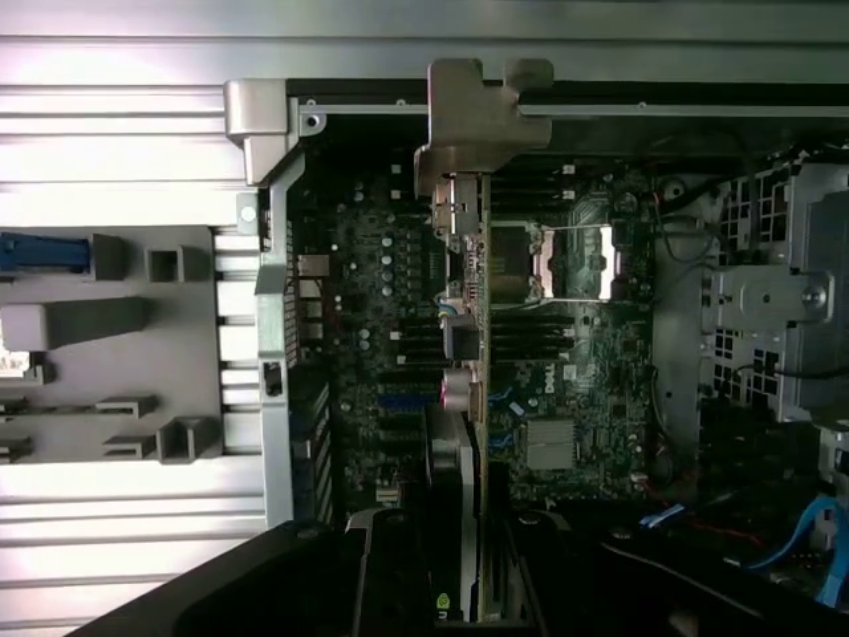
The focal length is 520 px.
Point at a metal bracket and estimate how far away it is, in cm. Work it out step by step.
Position in the image: (258, 126)
Endpoints: (247, 78), (274, 167)
Size in pixels = √((274 − 247)² + (167 − 78)²) = 93 px
Actual size ≈ 4.9 cm
Depth = focal length × actual size ÷ size in pixels = 520 × 4.9 ÷ 93 = 27.4 cm
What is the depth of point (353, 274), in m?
0.447
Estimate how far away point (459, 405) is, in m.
0.147
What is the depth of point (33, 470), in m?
0.469
